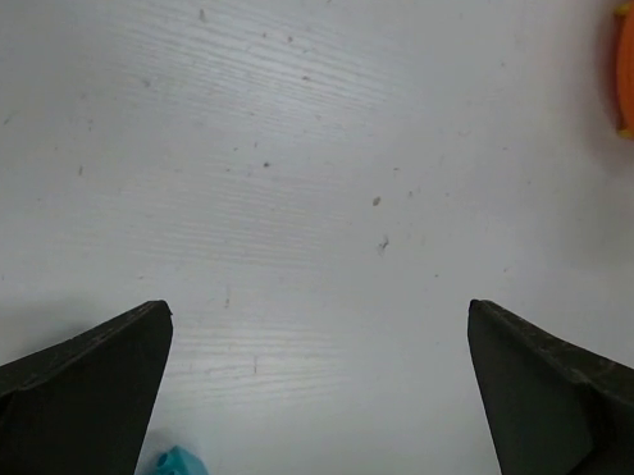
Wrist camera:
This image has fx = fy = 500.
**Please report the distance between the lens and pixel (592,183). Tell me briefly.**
Measured from the camera, pixel (592,183) is 38.1 cm away.

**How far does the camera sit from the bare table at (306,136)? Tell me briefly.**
Looking through the camera, the bare table at (306,136) is about 26.3 cm away.

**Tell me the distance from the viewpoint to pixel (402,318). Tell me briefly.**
Pixel (402,318) lies at roughly 31.2 cm from the camera.

